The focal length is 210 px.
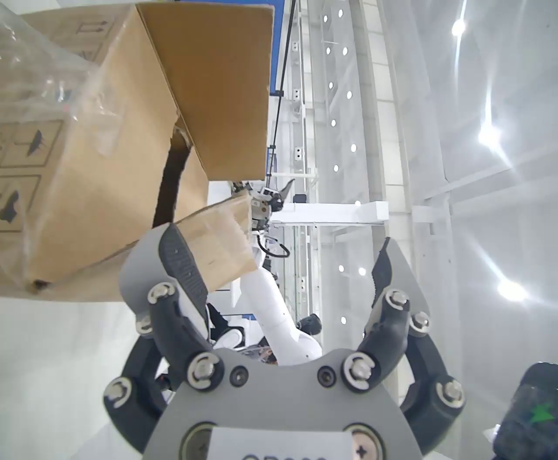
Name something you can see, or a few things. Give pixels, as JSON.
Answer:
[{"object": "clear plastic film", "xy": [39, 65]}]

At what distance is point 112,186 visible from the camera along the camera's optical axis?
160 mm

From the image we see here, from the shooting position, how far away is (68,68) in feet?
0.407

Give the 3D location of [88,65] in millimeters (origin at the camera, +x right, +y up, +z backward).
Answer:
(-134, 112, -128)

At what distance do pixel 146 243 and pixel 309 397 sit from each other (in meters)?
0.083

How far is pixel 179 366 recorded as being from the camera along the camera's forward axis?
6.3cm

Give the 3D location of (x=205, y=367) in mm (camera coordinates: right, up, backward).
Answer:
(-23, -40, -59)

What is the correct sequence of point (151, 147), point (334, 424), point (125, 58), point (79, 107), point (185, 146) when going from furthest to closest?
point (185, 146) > point (151, 147) > point (125, 58) > point (79, 107) > point (334, 424)

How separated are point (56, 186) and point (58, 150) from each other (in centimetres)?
2.1

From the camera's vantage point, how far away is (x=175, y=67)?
22.2 cm

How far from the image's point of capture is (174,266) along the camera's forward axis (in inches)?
3.49

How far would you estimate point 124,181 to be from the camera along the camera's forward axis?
0.570 ft

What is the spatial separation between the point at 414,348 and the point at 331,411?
4.0 cm

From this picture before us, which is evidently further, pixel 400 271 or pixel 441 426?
pixel 400 271

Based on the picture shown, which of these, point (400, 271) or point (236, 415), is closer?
point (236, 415)

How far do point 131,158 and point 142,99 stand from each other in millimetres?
60

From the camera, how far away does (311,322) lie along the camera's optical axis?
2.140 meters

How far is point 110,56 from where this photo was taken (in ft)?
0.460
